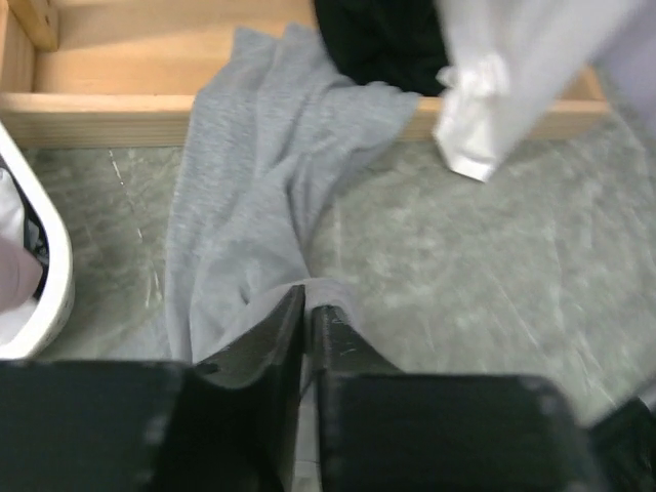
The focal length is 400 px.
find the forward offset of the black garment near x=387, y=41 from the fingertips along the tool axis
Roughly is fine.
Roughly 28 centimetres.
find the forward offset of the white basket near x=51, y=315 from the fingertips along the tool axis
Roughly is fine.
Roughly 3 centimetres.
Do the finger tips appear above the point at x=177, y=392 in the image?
Yes.
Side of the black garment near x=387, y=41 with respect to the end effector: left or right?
The black garment near x=387, y=41? right.
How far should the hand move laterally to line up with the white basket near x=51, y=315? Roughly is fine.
15 centimetres left.
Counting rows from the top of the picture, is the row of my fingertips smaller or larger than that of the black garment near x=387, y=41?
The row number is larger for the fingertips.
